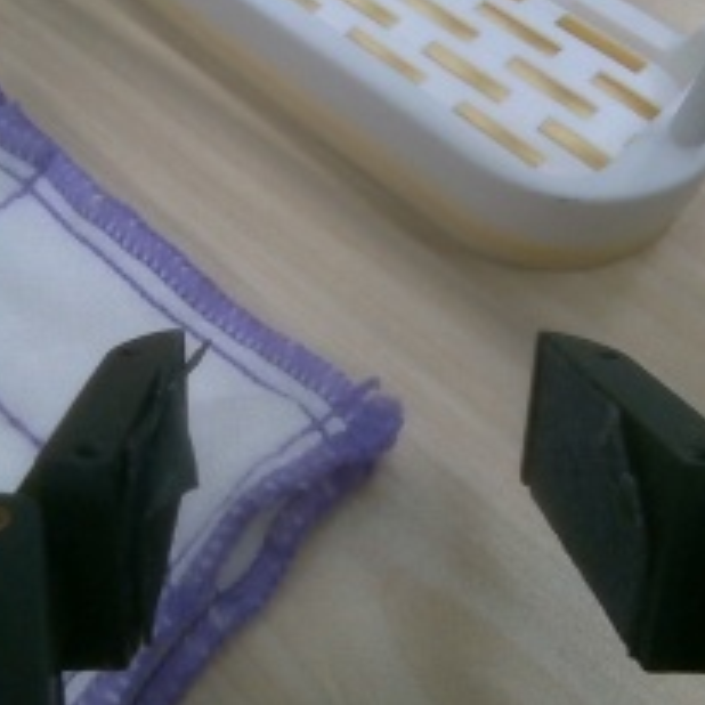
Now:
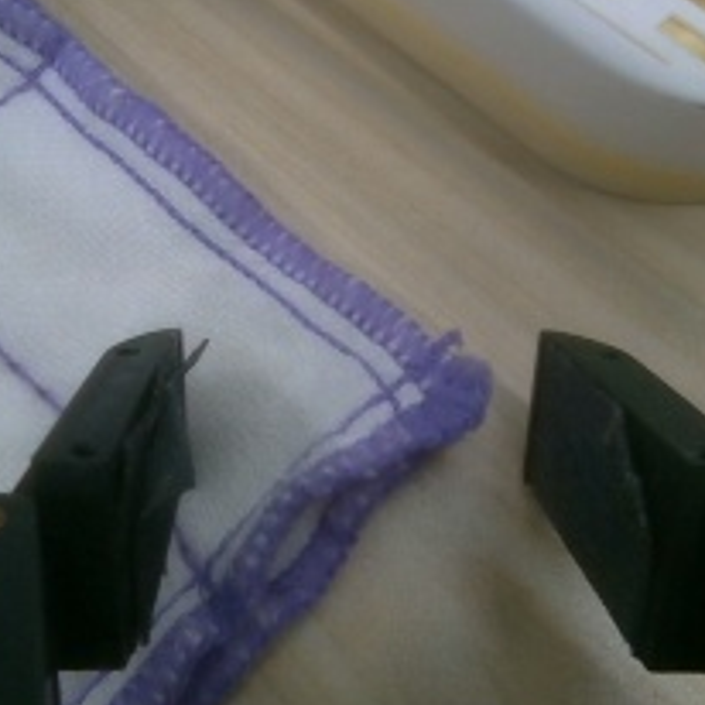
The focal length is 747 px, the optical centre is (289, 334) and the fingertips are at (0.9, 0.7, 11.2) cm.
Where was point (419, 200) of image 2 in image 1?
[349, 274]
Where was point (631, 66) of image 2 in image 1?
[503, 169]
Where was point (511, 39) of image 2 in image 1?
[414, 145]
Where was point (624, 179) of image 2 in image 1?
[514, 253]
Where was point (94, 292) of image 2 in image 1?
[80, 360]
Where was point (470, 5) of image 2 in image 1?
[381, 118]
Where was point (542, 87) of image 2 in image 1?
[441, 182]
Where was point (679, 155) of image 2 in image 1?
[552, 234]
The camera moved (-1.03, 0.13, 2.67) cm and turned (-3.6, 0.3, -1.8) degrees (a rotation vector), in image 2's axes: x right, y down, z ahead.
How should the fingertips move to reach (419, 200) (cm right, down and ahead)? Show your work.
In image 1: (349, 274)
Lens distortion: small
Without the rotation = (349, 274) rotated by (3.6, -0.3, 1.8) degrees = (348, 228)
Shift in x = 348 − 419 = -71 px
Pixels from centre = 348 − 289 = 59 px
Depth = (focal length × move right − pixels from centre × move ahead) ÷ shift = (747 × (-1.03) − 59 × 2.67) ÷ (-71) = (-769.41 − 157.53) ÷ (-71) = -926.94 ÷ (-71) = 13.1 cm
Right of the camera = (x − centre x) × depth ÷ focal length = (419 − 289) × 13.1 ÷ 747 = 2.3 cm
Down from the camera = (y − centre y) × depth ÷ focal length = (200 − 334) × 13.1 ÷ 747 = -2.3 cm
From the fingertips = (right, down, depth) − fingertips = (2.3, -2.3, 13.1) − (0.9, 0.7, 11.2) = (1.4, -3.0, 1.9) cm
Between the fingers? no
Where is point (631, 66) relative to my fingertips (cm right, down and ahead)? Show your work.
In image 1: (503, 169)
Lens distortion: small
Without the rotation = (503, 169) rotated by (3.6, -0.3, 1.8) degrees = (508, 126)
Shift in x = 508 − 631 = -123 px
Pixels from centre = 508 − 289 = 219 px
Depth = (focal length × move right − pixels from centre × move ahead) ÷ shift = (747 × (-1.03) − 219 × 2.67) ÷ (-123) = (-769.41 − 584.73) ÷ (-123) = -1354.14 ÷ (-123) = 11.0 cm
Right of the camera = (x − centre x) × depth ÷ focal length = (631 − 289) × 11.0 ÷ 747 = 5.0 cm
Down from the camera = (y − centre y) × depth ÷ focal length = (66 − 334) × 11.0 ÷ 747 = -3.9 cm
From the fingertips = (right, down, depth) − fingertips = (5.0, -3.9, 11.0) − (0.9, 0.7, 11.2) = (4.1, -4.6, -0.2) cm
Between the fingers? no
